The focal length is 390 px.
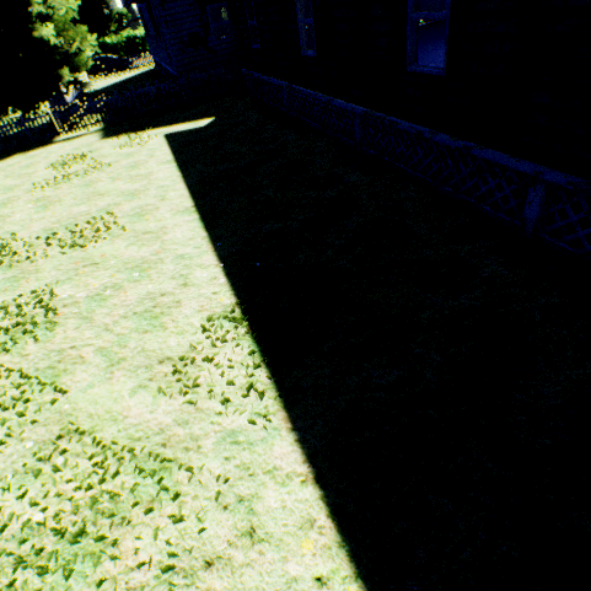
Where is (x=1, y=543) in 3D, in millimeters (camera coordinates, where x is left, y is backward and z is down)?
(2737, -3461, 2304)

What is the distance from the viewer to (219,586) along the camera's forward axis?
3.07 m

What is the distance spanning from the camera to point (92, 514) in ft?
11.5

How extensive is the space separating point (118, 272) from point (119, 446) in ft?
12.4

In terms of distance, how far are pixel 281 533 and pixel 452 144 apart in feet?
20.1

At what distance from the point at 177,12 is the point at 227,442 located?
2037cm

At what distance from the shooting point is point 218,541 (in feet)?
10.9

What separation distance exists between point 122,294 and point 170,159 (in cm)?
703

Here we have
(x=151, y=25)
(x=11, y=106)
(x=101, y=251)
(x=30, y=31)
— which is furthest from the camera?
(x=151, y=25)

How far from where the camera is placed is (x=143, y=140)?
14.1m

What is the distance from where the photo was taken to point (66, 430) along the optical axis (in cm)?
429

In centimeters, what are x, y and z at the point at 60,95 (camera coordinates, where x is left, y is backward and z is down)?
(1274, -1982, -1082)

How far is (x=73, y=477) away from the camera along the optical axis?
12.8ft

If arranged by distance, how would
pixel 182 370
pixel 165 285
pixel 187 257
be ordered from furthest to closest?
1. pixel 187 257
2. pixel 165 285
3. pixel 182 370

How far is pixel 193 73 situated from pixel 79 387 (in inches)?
740

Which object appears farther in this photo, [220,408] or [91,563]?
[220,408]

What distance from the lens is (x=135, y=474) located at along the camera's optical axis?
384 cm

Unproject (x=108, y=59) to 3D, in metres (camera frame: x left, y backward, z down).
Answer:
(18.46, -36.38, -23.17)

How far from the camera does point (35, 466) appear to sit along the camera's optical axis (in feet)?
13.3

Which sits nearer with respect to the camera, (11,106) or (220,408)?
(220,408)

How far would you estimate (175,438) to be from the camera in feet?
13.6

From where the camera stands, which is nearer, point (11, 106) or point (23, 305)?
point (23, 305)

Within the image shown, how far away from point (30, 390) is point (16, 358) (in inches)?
34.4
